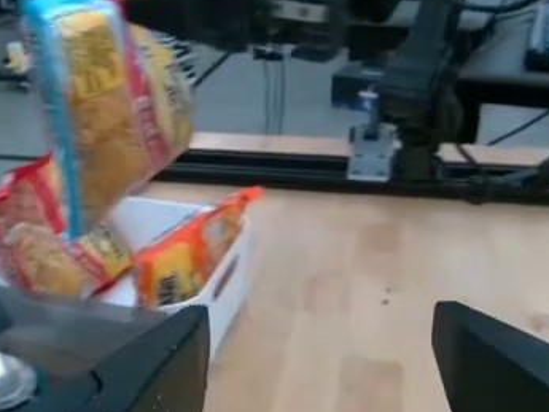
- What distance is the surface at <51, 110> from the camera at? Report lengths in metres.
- It's about 0.270 metres away.
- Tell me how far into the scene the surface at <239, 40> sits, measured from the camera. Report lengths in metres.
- I'd estimate 0.335 metres.
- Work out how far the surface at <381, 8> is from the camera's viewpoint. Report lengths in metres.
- Estimated at 0.453 metres.
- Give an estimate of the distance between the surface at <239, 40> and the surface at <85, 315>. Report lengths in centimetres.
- It comes to 22.6 centimetres.
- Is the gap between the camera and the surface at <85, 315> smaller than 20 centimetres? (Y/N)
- N
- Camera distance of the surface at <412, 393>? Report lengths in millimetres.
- Somewhere near 380 millimetres.
